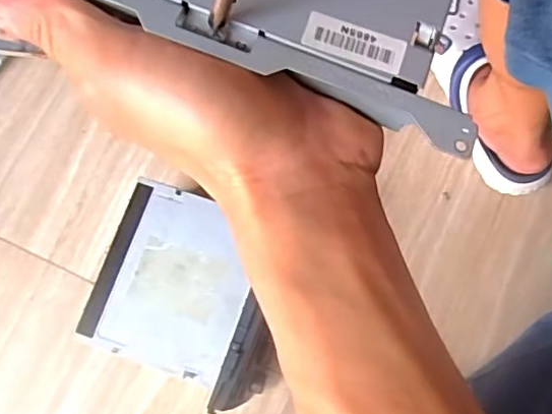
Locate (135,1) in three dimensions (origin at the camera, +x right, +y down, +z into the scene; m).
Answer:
(-0.043, -0.065, 0.185)

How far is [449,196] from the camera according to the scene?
70.6 cm

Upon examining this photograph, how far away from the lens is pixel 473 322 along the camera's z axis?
2.185 feet

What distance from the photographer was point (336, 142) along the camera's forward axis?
0.189m

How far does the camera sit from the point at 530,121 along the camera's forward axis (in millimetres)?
552

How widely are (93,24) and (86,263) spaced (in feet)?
1.975

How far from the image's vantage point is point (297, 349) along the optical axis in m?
0.178

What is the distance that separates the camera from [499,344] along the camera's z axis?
0.656 m

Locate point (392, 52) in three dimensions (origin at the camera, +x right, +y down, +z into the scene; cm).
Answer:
(3.9, -5.1, 18.3)

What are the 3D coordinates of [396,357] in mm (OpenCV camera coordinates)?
(39, 47, 177)

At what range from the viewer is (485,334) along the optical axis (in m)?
0.659

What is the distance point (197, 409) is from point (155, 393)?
0.181 ft

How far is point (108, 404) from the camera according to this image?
71.8cm

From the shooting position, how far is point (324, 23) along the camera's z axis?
0.607ft

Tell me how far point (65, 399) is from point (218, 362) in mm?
254

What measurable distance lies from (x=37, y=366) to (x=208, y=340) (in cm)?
27.2

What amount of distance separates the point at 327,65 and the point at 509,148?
1.668ft
